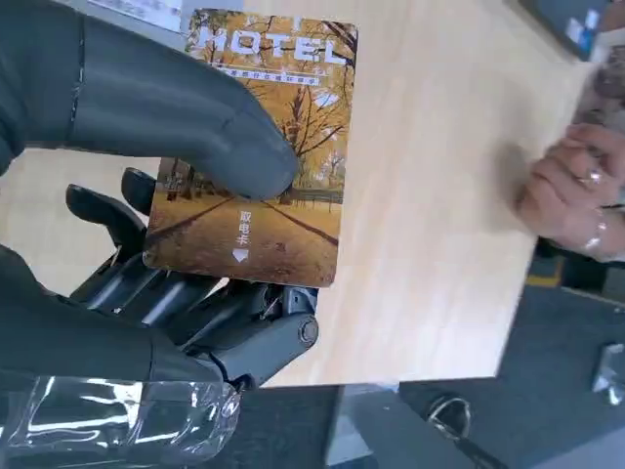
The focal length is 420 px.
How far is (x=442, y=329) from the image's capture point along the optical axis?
427 millimetres

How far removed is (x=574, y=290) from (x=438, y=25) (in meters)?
2.415

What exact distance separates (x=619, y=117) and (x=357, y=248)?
0.639 metres

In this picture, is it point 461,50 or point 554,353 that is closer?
point 461,50

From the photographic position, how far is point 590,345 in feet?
8.739

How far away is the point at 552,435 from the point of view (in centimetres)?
257.5

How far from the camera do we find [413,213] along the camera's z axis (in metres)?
0.368

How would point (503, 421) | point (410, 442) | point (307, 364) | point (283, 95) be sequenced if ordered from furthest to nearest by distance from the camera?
1. point (503, 421)
2. point (410, 442)
3. point (307, 364)
4. point (283, 95)

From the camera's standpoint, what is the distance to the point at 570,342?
98.16 inches

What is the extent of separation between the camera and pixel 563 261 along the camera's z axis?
2228mm

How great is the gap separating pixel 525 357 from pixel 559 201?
2.082 metres

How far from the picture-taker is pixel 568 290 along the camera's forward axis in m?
2.324

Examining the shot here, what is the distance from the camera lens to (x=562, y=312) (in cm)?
235.9

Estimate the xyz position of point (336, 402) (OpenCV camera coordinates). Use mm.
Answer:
(79, 568, 1433)

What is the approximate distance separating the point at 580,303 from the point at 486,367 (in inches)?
94.08

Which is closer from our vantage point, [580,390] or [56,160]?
[56,160]

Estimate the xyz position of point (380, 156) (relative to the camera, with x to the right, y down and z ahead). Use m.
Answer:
(0.052, -0.060, 0.332)

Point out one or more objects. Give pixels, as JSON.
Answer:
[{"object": "card", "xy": [288, 233]}]
